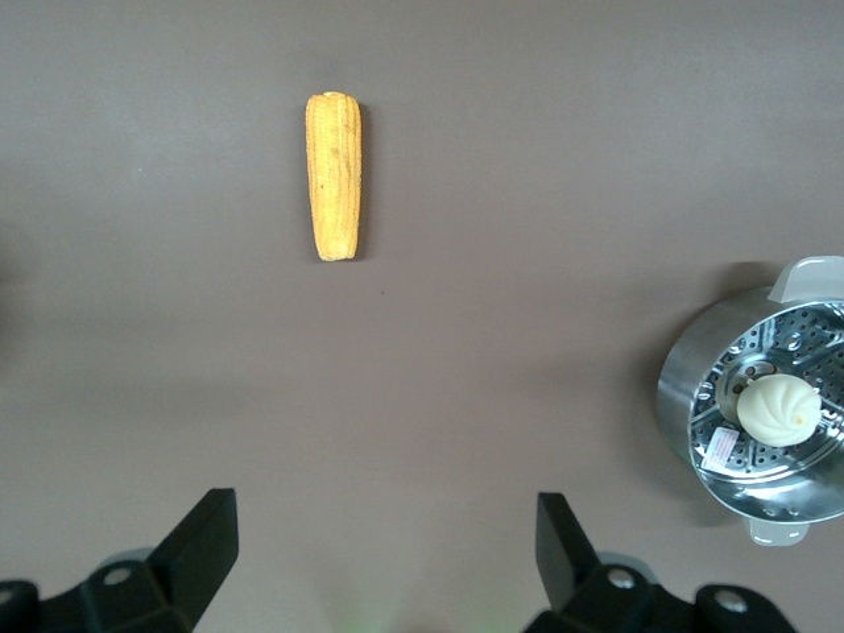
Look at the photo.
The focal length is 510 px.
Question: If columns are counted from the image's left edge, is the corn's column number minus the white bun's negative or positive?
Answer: Negative.

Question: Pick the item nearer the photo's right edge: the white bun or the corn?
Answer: The white bun.

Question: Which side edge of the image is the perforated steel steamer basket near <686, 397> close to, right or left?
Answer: Right.

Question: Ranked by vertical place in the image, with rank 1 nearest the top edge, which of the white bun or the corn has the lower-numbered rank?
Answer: The corn.

